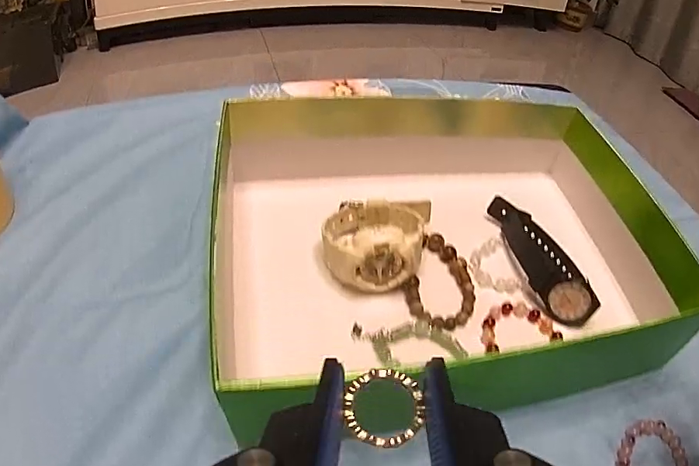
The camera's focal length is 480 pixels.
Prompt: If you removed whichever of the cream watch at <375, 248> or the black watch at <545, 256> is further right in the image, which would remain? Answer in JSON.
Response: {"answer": "the cream watch"}

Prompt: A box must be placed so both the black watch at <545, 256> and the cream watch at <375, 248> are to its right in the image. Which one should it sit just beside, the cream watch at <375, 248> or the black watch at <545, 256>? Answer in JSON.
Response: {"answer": "the cream watch"}

